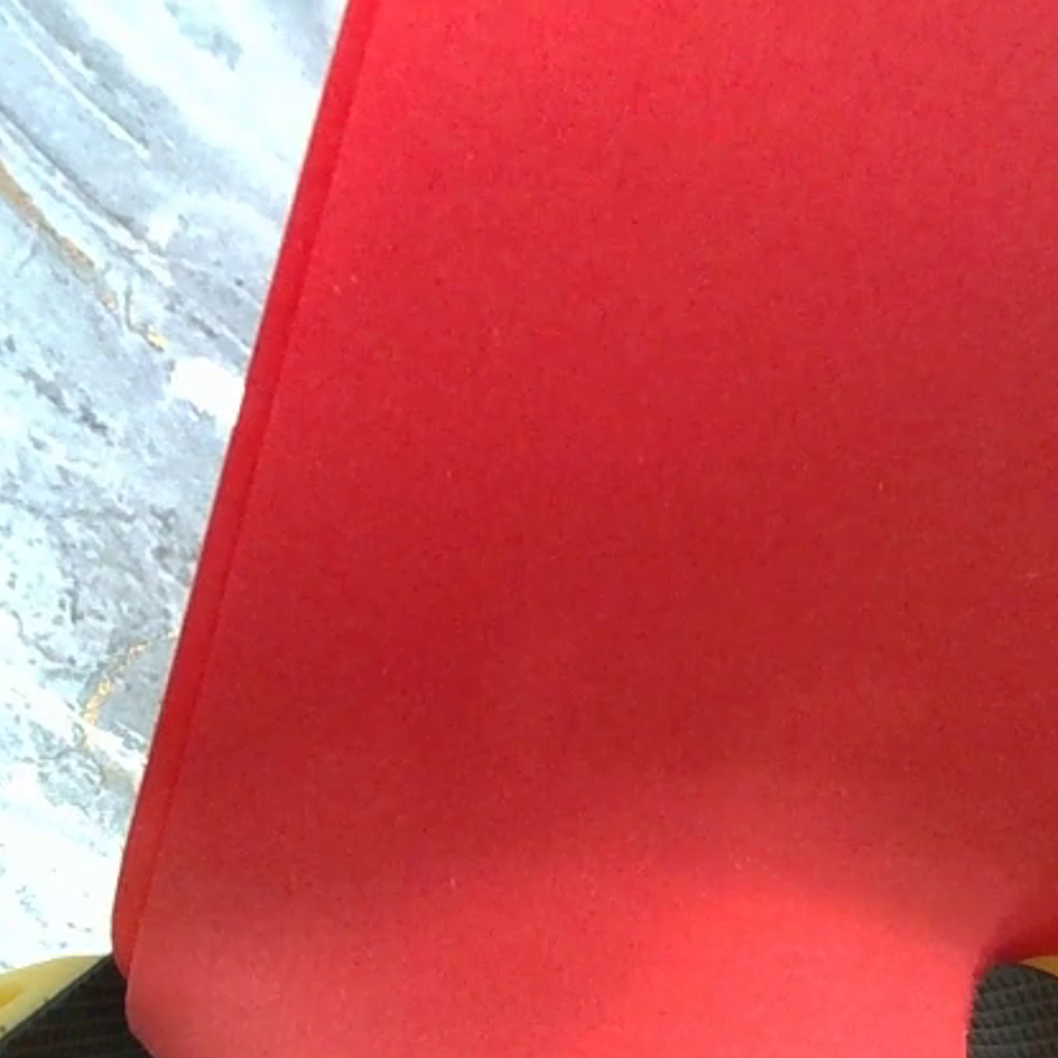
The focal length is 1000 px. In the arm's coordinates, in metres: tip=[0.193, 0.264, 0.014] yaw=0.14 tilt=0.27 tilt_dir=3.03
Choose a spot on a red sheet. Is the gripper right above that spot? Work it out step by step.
Red sheet: pixel (789, 574)
Where the gripper would land: (585, 975)
Gap right in the picture ~ 0.017 m
Gap up in the picture ~ 0.041 m
Picture right, in the arm's axes = (cos(yaw), sin(yaw)) = (cos(0.14), sin(0.14)) = (0.990, 0.140)
Picture up, in the arm's axes = (-sin(yaw), cos(yaw)) = (-0.140, 0.990)
Move = gap right * picture right + gap up * picture up = 0.017 * (0.990, 0.140) + 0.041 * (-0.140, 0.990) = (0.011, 0.043) m
Target = tip + move = (0.193, 0.264) + (0.011, 0.043) = (0.204, 0.307) m
Distance to move = sqrt(0.011**2 + 0.043**2) = 0.044 m
Lined up (within 0.02 m)? 0.044 >= 0.02, so no
